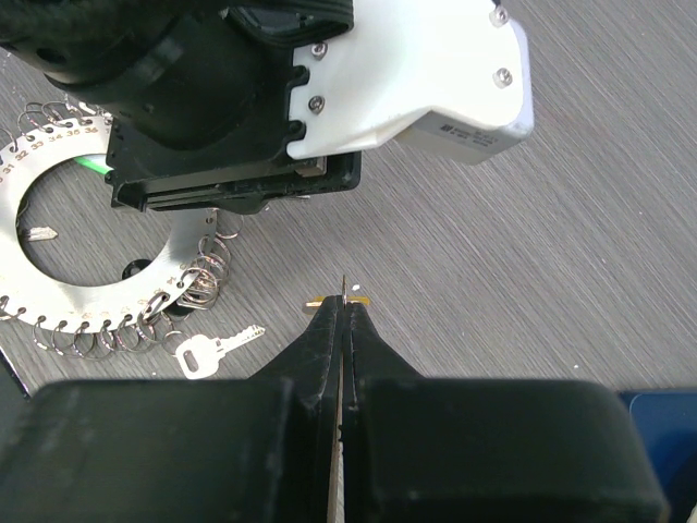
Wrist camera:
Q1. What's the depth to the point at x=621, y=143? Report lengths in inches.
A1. 14.6 inches

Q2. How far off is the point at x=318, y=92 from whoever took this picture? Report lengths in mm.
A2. 132 millimeters

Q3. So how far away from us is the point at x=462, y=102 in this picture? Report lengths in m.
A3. 0.116 meters

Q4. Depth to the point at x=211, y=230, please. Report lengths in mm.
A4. 274 millimeters

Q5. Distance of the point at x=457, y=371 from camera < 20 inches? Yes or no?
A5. yes

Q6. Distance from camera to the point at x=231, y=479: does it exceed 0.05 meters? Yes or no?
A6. no

